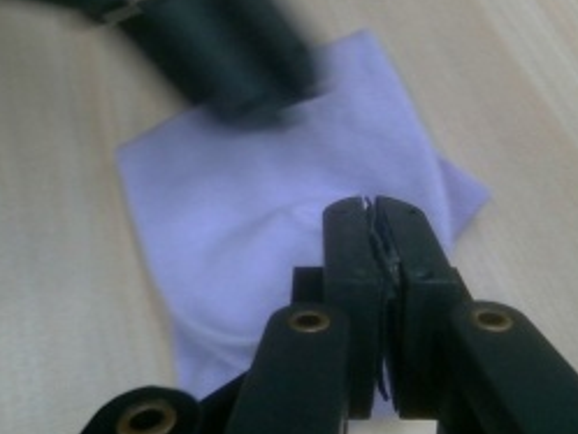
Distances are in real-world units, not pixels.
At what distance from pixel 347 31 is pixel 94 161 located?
0.10m

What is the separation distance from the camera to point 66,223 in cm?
15.5

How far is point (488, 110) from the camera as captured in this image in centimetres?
16.2

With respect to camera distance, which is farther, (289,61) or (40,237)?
(40,237)

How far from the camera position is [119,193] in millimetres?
158

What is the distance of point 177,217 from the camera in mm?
150

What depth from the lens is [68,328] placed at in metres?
0.14

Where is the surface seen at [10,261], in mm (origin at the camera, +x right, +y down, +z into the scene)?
(-80, 13, 152)

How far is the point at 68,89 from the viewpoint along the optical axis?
17.3 cm

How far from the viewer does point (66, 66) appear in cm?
17.6

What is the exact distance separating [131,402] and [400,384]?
37 mm

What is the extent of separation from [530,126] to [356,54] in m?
0.06

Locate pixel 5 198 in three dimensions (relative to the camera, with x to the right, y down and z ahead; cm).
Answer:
(-8.6, -0.6, 15.9)

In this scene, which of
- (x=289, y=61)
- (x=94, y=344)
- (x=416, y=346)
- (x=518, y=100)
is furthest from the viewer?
(x=518, y=100)

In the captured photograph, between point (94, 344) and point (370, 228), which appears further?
point (94, 344)

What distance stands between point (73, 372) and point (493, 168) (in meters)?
0.14

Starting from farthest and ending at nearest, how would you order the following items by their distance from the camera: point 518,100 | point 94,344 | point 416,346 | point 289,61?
1. point 518,100
2. point 94,344
3. point 289,61
4. point 416,346

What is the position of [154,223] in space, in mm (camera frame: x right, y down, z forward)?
(-39, 2, 151)

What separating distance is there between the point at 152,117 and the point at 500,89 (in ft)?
0.38

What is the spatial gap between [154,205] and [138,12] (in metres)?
0.06

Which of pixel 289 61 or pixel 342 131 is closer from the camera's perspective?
pixel 289 61

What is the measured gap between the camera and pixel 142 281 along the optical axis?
147 millimetres

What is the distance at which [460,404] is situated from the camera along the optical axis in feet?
0.20
